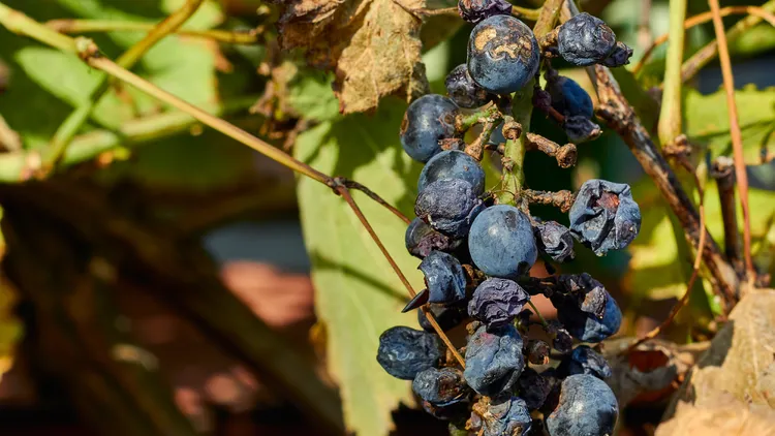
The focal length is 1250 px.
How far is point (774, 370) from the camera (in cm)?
28.4
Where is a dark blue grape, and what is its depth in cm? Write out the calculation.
Location: (502, 54)
Edge pixels: (499, 16), (504, 93)
Apparent size = √((504 − 499)² + (93 − 16)²) = 77 px
True size ≈ 1.5 cm
Distance = focal length × true size / apparent size = 1250 × 1.5 / 77 = 24.4 cm
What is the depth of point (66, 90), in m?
0.42
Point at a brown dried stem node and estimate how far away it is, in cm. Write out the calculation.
Location: (729, 210)
Edge pixels: (720, 156), (740, 276)
Apparent size = √((740 − 720)² + (276 − 156)²) = 122 px
True size ≈ 2.9 cm
Distance = focal length × true size / apparent size = 1250 × 2.9 / 122 = 29.7 cm
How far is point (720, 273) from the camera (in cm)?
30.8
